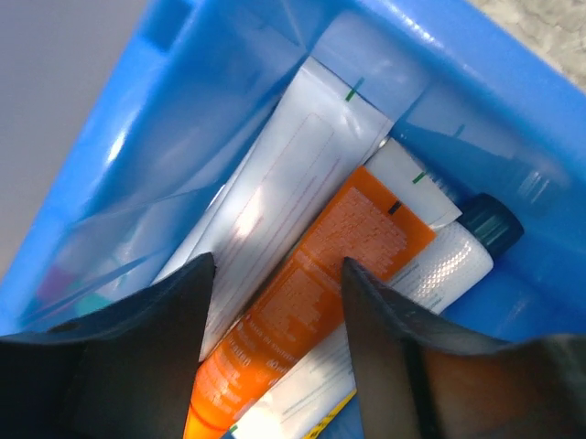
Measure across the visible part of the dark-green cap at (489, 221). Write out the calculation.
Real size ≈ 2.6 cm
Opposite edges: (468, 199), (512, 245)
Apparent size = √((512 − 468)² + (245 − 199)²) = 64 px
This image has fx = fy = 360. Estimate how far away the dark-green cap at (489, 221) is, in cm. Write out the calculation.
Depth = focal length × real size ÷ apparent size = 360 × 2.6 ÷ 64 = 14.6 cm
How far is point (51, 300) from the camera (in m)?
0.10
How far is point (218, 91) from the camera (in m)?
0.10
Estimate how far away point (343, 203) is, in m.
0.14
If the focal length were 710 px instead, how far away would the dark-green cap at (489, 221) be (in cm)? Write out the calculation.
Depth = focal length × real size ÷ apparent size = 710 × 2.6 ÷ 64 = 28.8 cm
